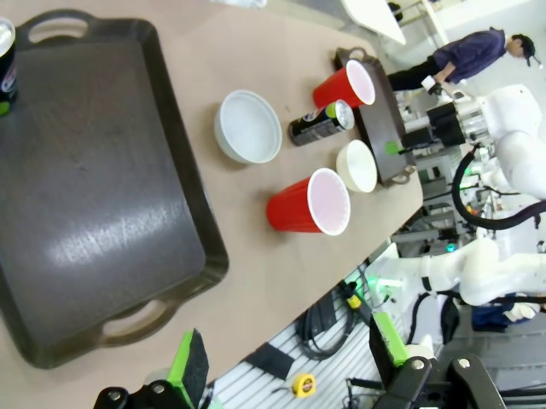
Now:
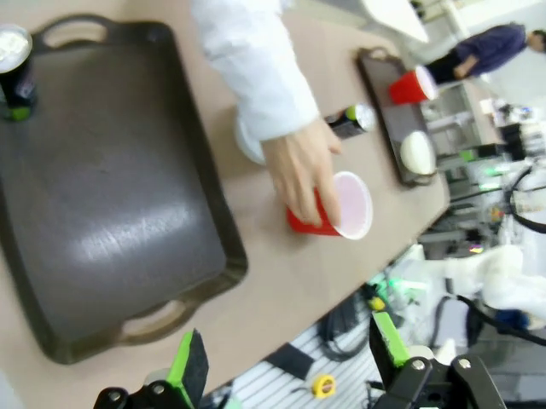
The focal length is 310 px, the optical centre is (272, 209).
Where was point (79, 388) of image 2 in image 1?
[62, 393]
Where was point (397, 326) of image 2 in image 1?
hidden
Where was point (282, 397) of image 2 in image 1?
[264, 398]
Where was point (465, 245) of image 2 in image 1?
[438, 244]
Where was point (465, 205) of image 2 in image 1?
[439, 205]
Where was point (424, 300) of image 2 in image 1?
[400, 297]
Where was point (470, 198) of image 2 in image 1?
[444, 198]
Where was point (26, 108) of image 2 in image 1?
[6, 102]
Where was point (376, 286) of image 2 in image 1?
[354, 284]
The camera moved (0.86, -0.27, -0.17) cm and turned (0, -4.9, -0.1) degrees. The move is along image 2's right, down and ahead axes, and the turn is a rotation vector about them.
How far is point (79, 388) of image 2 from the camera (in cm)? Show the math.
In image 1: (62, 393)
Lens distortion: too large to triangulate
Depth ~ 27.1 cm
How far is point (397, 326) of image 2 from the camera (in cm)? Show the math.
In image 1: hidden, so can't triangulate
Depth ~ 82.0 cm
